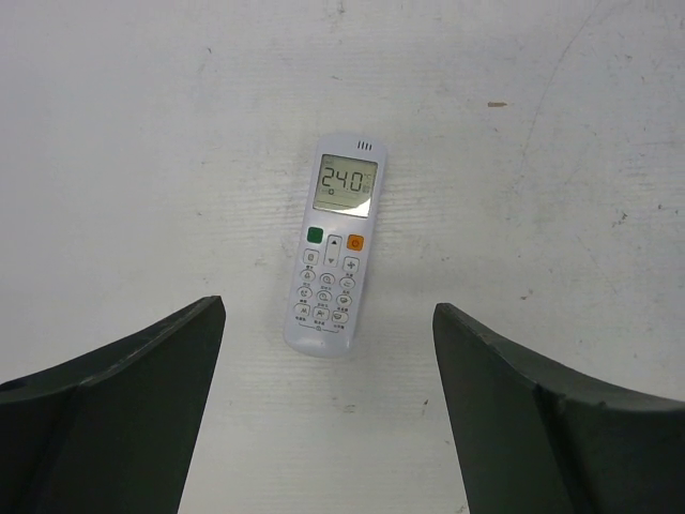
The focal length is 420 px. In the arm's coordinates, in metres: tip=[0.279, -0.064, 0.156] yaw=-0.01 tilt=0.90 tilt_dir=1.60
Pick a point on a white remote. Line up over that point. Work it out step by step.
White remote: pixel (324, 300)
Going straight down, the gripper lands at: (344, 290)
Offset right in the image ≈ -0.013 m
Offset up in the image ≈ -0.006 m
Image right, in the arm's axes = (cos(yaw), sin(yaw)) = (cos(-0.01), sin(-0.01)) = (1.000, -0.010)
Image up, in the arm's axes = (-sin(yaw), cos(yaw)) = (0.010, 1.000)
Move = offset right × image right + offset up × image up = -0.013 × (1.000, -0.010) + (-0.006) × (0.010, 1.000) = (-0.013, -0.006) m
New position = tip + move = (0.279, -0.064) + (-0.013, -0.006) = (0.266, -0.070) m
Length of the move = √((-0.013)² + (-0.006)²) = 0.014 m
Lined up before moving (within 0.02 m)? 0.014 < 0.02, so yes
